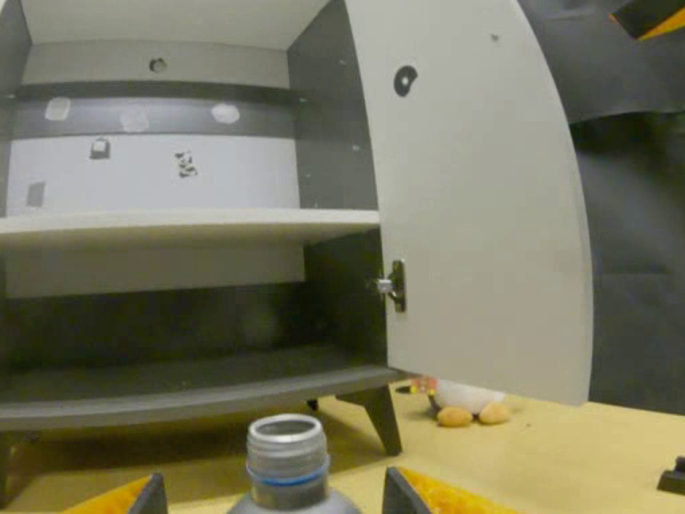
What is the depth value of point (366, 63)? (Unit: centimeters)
49.6 cm
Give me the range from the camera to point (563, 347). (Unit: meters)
0.280 m
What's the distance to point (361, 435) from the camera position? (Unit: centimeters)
54.1 cm
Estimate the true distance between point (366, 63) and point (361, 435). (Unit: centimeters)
55.3 cm
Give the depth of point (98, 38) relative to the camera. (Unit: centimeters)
57.1 cm
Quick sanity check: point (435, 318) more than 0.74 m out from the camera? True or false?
False
